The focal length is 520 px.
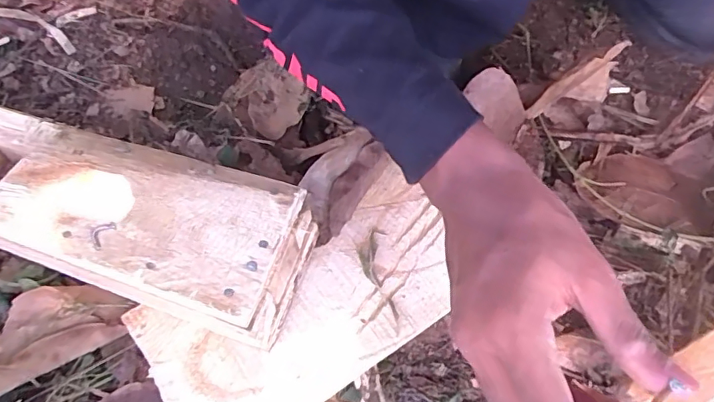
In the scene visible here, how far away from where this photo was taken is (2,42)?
45.6 cm

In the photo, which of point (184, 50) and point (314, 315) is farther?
point (184, 50)

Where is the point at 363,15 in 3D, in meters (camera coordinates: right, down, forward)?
(0.004, -0.102, 0.283)

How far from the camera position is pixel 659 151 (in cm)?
44.7

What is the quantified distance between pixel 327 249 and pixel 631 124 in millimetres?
291

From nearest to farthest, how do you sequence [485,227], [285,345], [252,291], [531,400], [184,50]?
[531,400], [485,227], [252,291], [285,345], [184,50]

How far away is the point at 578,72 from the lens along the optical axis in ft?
1.368

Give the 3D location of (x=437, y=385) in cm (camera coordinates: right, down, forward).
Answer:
(5.4, 12.3, 35.8)

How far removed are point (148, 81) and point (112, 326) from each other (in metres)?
0.219

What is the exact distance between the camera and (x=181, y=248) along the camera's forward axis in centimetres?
30.3

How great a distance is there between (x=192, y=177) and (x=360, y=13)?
0.471 ft

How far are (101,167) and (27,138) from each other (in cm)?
7.7

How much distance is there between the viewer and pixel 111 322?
35.4 centimetres

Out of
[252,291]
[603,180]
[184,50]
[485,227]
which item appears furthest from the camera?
[184,50]

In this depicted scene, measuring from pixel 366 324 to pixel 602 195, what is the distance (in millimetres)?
221

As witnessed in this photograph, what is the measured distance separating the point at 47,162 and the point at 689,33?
1.745 feet

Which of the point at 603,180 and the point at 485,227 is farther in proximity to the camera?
the point at 603,180

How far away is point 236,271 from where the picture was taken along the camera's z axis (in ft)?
0.972

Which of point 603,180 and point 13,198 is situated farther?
point 603,180

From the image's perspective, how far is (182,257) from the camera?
11.82 inches

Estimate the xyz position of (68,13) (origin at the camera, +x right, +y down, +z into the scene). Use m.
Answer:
(-0.269, -0.175, 0.477)

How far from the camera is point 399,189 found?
1.324 feet

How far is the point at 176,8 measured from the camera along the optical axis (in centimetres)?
49.9
